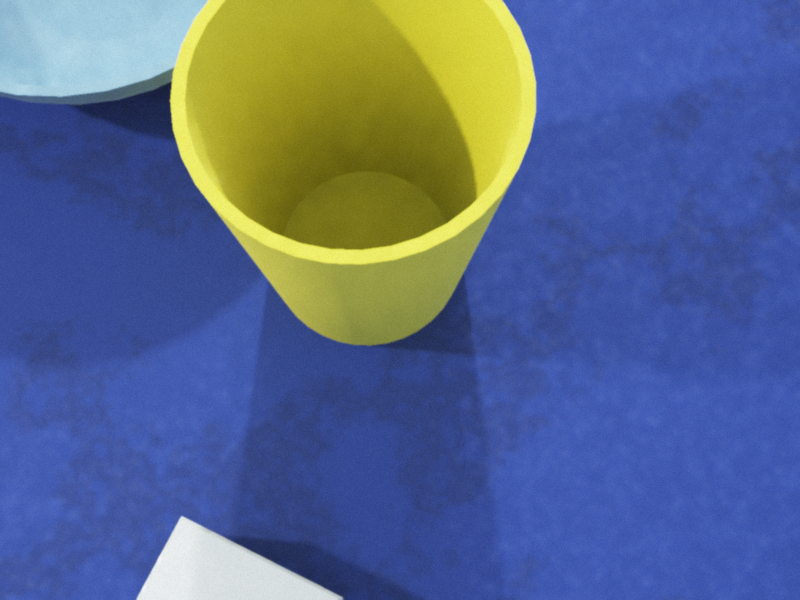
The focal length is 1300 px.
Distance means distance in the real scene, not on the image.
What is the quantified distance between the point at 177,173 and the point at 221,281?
0.121 ft

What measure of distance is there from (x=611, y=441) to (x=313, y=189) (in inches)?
4.40

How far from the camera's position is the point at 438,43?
313 mm

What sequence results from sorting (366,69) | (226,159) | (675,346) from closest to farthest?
(226,159) → (366,69) → (675,346)

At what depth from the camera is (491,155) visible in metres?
0.313

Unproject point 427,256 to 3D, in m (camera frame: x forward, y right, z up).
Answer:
(0.275, 0.006, 0.009)

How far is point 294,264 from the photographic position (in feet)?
0.910

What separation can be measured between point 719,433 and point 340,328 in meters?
0.110

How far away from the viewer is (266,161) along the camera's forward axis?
34.5 cm

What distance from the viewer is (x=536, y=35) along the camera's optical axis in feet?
1.309

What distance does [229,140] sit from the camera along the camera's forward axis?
1.033ft

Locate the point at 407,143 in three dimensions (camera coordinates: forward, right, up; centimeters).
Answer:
(36.2, 0.2, 4.4)

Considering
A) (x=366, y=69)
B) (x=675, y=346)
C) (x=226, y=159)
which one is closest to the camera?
(x=226, y=159)

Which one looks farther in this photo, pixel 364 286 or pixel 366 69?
pixel 366 69

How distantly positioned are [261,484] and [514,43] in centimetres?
14.4

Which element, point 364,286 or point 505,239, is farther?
point 505,239

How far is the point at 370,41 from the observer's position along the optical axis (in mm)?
323

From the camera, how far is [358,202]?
14.89 inches

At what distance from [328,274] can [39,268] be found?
13.2 centimetres

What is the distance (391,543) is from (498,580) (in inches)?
1.20

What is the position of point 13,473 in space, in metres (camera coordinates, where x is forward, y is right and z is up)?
(0.358, -0.107, -0.048)

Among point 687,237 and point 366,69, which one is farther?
point 687,237

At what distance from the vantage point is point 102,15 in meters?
0.397
